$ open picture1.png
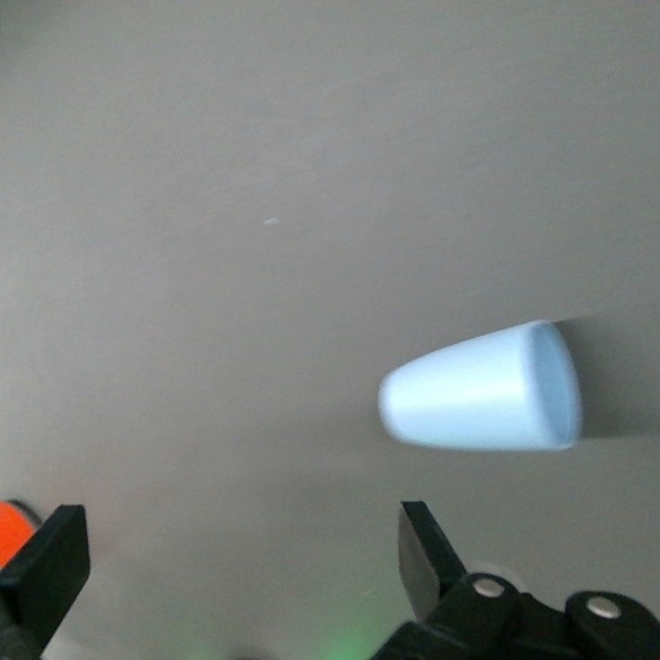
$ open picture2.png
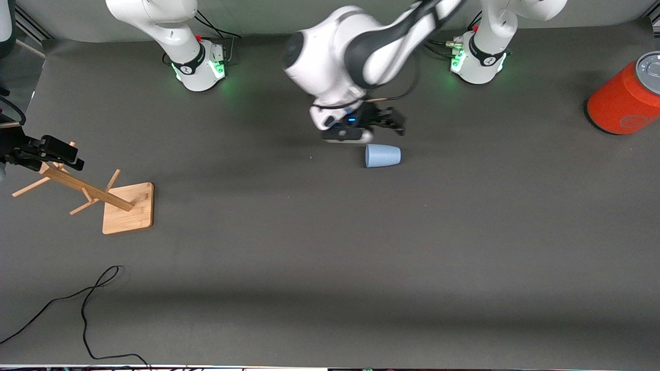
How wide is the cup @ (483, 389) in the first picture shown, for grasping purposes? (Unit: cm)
7
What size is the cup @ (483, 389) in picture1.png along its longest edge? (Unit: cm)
12
